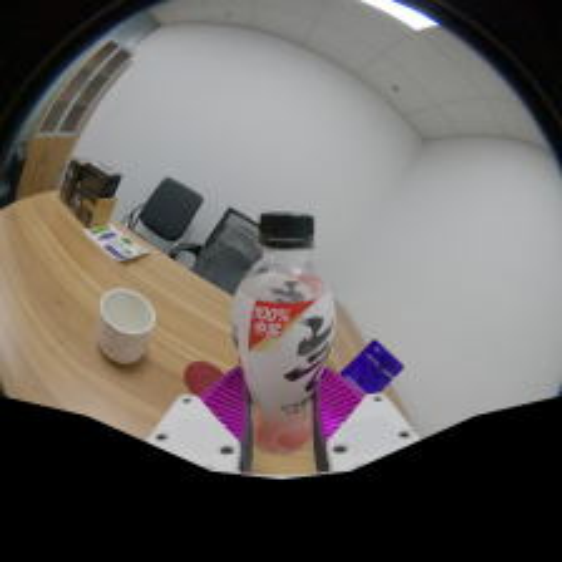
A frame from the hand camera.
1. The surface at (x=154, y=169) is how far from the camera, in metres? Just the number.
1.418
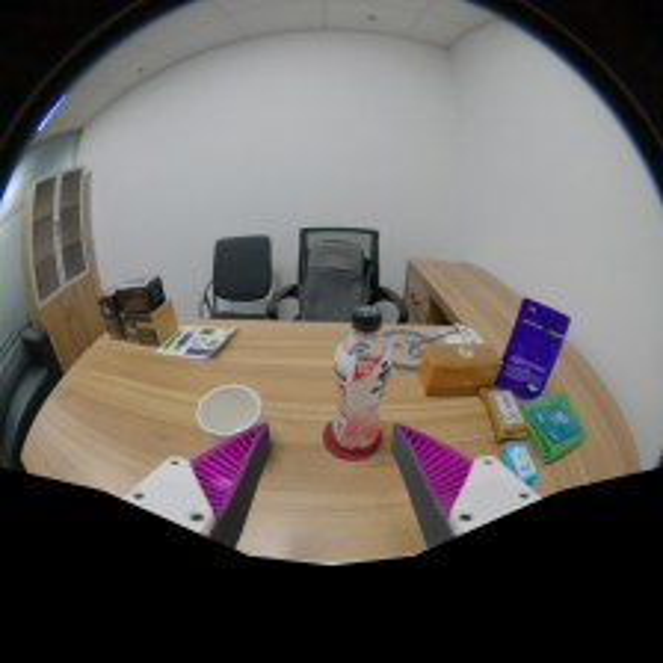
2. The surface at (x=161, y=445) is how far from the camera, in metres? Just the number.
0.322
